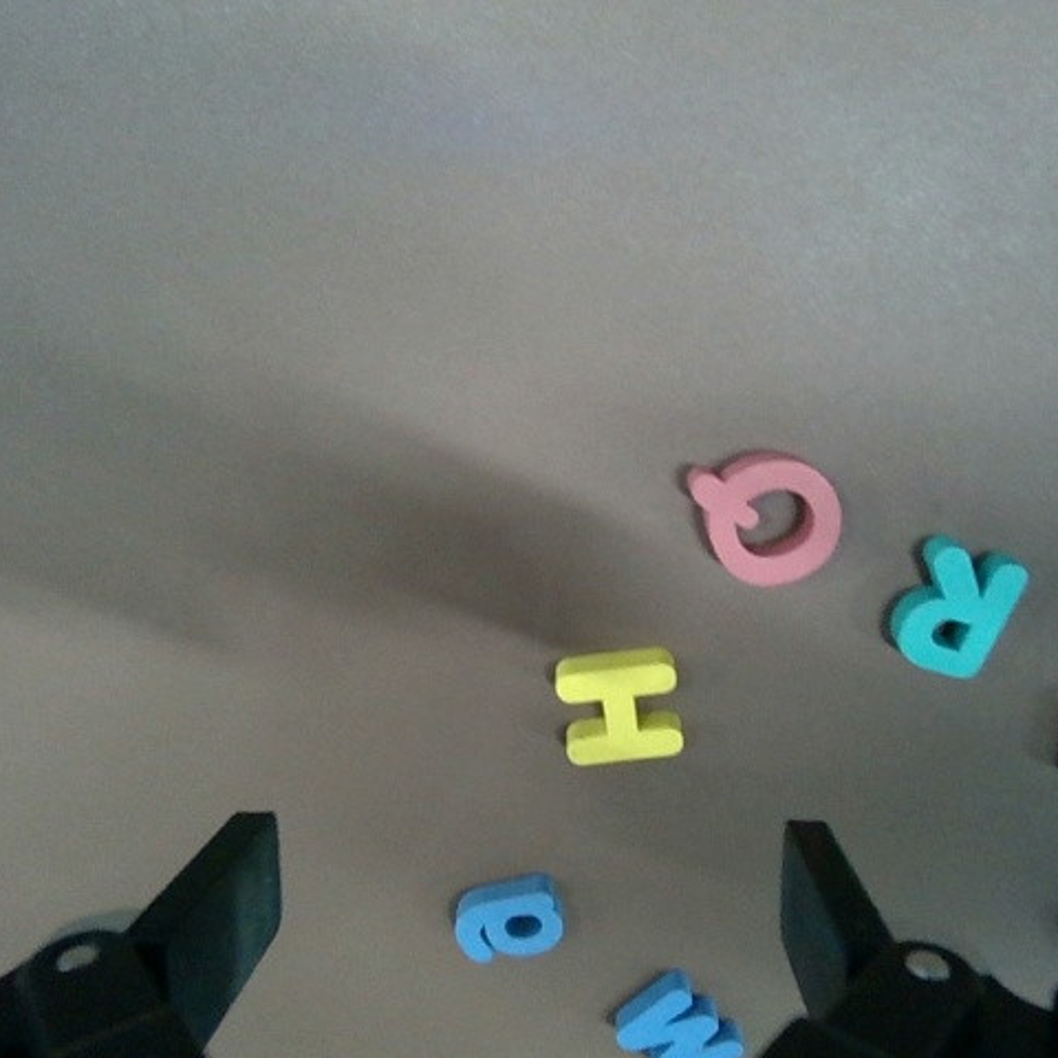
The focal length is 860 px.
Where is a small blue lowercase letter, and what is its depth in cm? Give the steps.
Pixel: (510, 918)
Endpoints: (454, 932), (562, 908)
Span in pixels = sqrt((562 - 454)^2 + (932 - 908)^2) = 111 px
Real span ≈ 3.4 cm
Distance from the camera = focal length * real span / span in pixels = 860 * 3.4 / 111 = 26.3 cm
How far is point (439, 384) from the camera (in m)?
0.200
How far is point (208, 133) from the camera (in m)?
0.179
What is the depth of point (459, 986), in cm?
27.5
